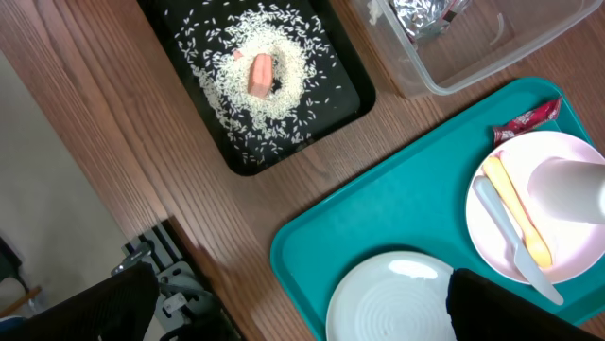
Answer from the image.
**If the photo is rotated 90 degrees clockwise, which ends up farther right: the yellow utensil seen at (494, 170) or the red wrapper seen at (544, 114)?**
the red wrapper

**If we cropped this photo down to only its right half, would the part of the pink plate seen at (574, 240) still be in it?**
yes

**Is 'go left' good advice for getting the gripper to the red wrapper seen at (544, 114), judging by the camera view?**
no

**To approach the yellow utensil seen at (494, 170) from its side facing toward the gripper, should you come in from the left or right, in the camera's view?**
left

**In standard image coordinates, is the x value of the pink plate seen at (574, 240) greater than half the image width?**
yes

**Sweeping a ruler's edge top-to-bottom across the picture, which object does it meet first, the yellow utensil seen at (494, 170) or the red wrapper seen at (544, 114)?**
the red wrapper

